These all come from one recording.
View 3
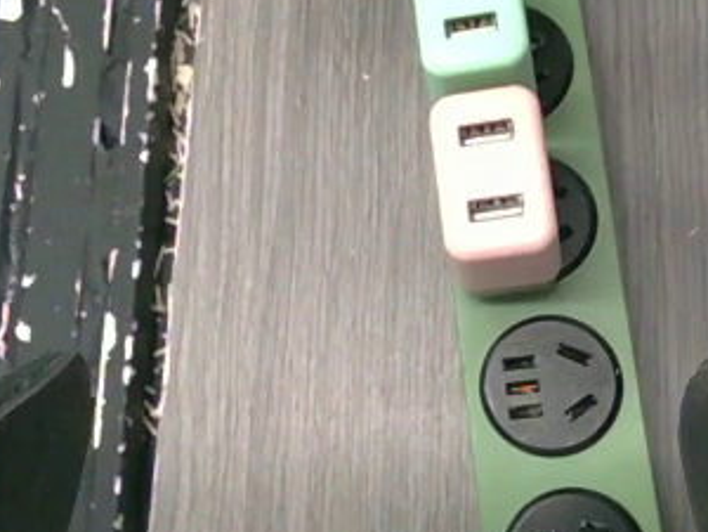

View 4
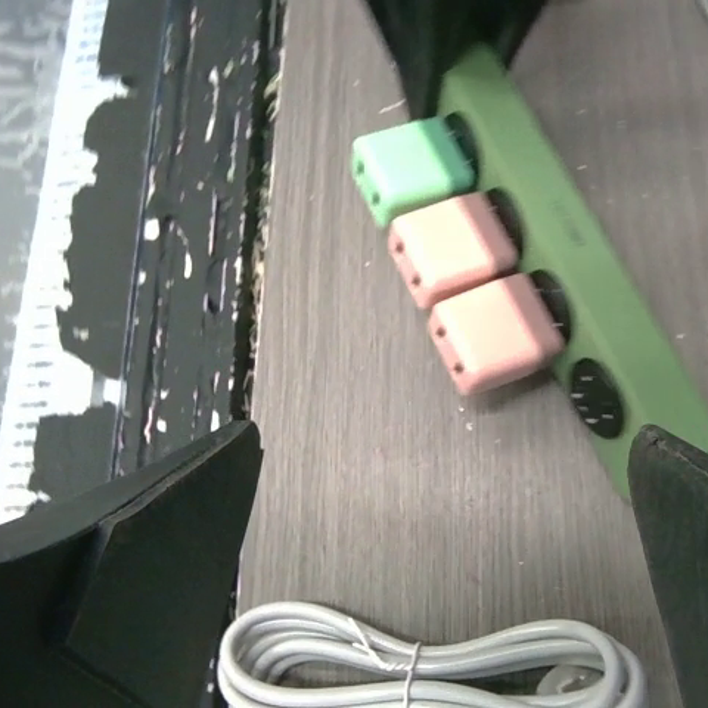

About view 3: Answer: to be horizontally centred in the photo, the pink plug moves left.
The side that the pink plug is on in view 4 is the right.
